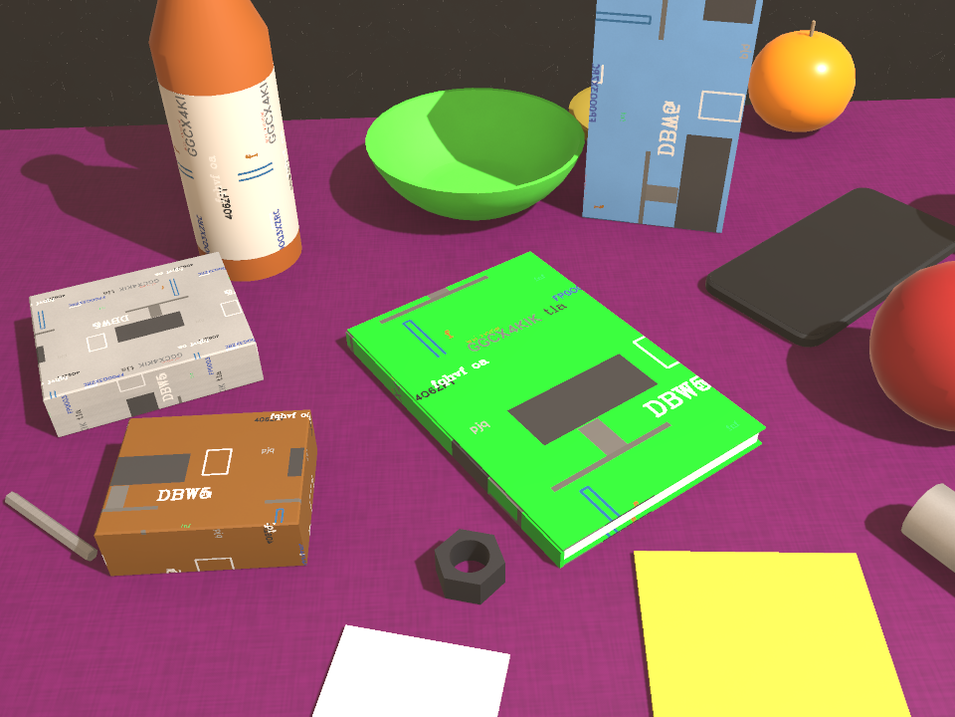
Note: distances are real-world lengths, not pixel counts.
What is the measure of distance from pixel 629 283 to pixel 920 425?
172 mm

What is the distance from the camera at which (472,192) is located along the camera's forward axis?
21.93 inches

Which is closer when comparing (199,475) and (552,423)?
(199,475)

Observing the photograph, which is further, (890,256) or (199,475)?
(890,256)

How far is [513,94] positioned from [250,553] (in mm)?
379

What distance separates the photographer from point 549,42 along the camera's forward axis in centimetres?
86.1

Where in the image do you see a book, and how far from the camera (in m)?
(553, 402), 0.467 m

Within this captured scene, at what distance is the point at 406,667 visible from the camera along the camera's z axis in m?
0.370

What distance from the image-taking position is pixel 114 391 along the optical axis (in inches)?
18.35

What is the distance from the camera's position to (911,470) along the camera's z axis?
44.6 centimetres

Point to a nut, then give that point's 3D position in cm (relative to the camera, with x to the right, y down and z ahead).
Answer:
[470, 551], at (-0.3, 8.0, 40.7)

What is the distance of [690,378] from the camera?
479mm

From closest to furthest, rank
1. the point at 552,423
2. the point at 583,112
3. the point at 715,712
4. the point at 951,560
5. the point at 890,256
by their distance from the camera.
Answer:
1. the point at 715,712
2. the point at 951,560
3. the point at 552,423
4. the point at 890,256
5. the point at 583,112

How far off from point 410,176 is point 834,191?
0.902 feet

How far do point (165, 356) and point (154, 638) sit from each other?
0.146m

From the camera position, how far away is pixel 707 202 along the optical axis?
58.4 centimetres

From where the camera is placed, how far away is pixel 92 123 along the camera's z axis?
0.891 meters

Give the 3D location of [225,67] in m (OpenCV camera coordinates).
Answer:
(-0.125, -0.144, 0.483)

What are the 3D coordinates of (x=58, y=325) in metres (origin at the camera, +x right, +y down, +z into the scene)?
(-0.213, -0.017, 0.495)
